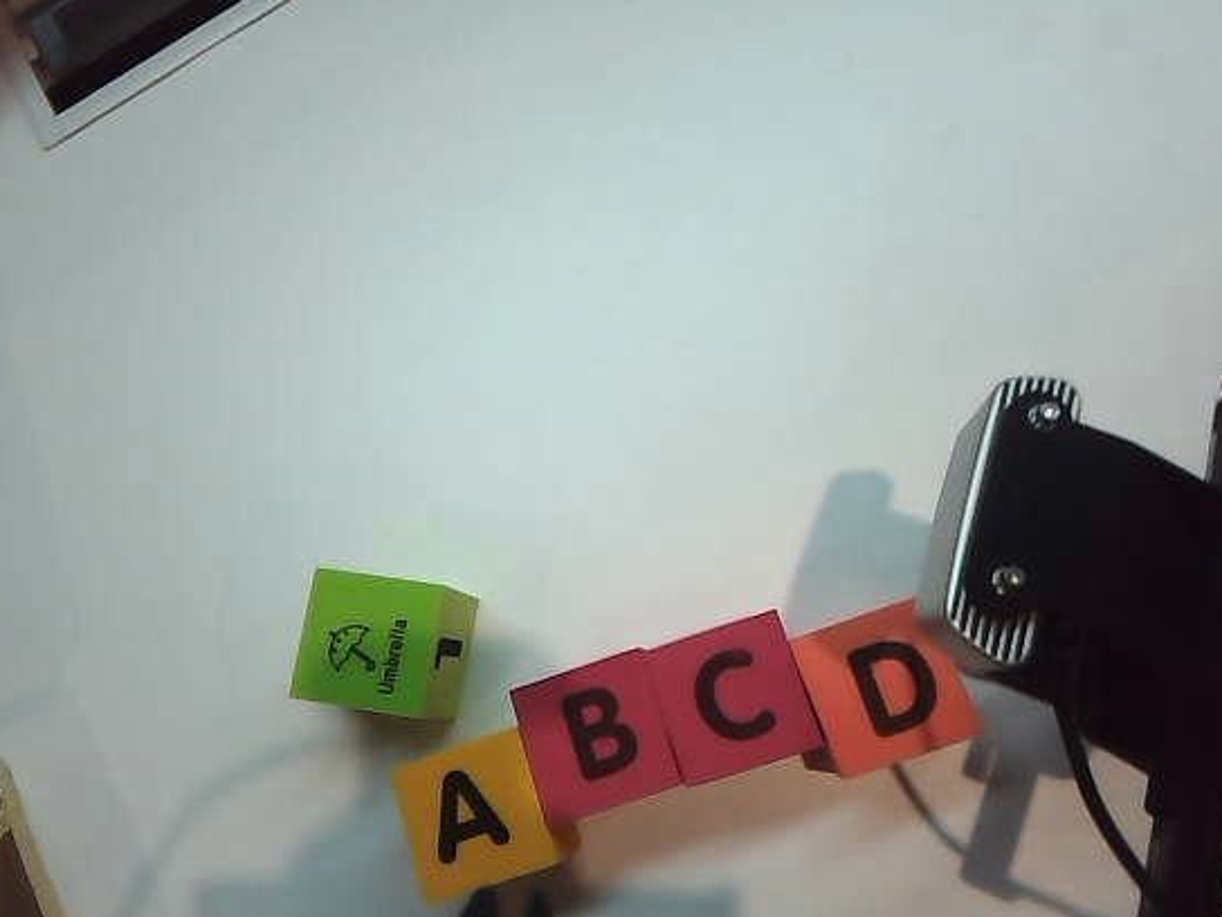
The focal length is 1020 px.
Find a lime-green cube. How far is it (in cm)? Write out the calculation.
Pixel: (385, 643)
Endpoints: (302, 632), (469, 658)
Size in pixels = √((469 − 302)² + (658 − 632)²) = 169 px
Actual size ≈ 6.7 cm
Depth = focal length × actual size ÷ size in pixels = 1020 × 6.7 ÷ 169 = 40.4 cm
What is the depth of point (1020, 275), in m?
0.422
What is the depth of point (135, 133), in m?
0.501
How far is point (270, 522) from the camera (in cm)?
45.3
